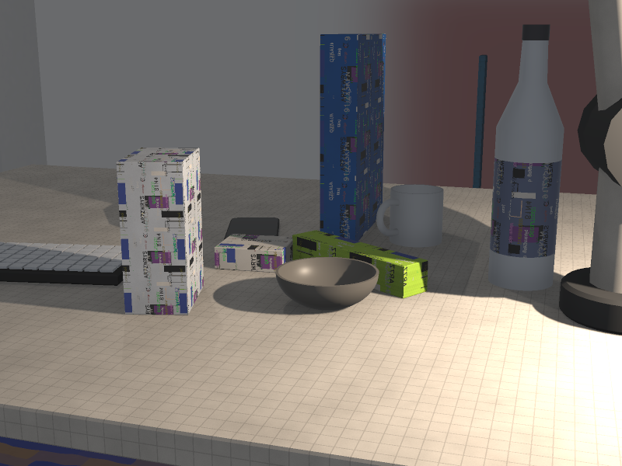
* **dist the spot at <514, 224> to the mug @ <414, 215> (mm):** 215
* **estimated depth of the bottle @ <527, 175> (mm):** 923
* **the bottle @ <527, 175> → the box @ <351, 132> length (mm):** 283
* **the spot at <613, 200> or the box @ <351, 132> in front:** spot at <613, 200>
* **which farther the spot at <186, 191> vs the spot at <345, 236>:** spot at <345, 236>
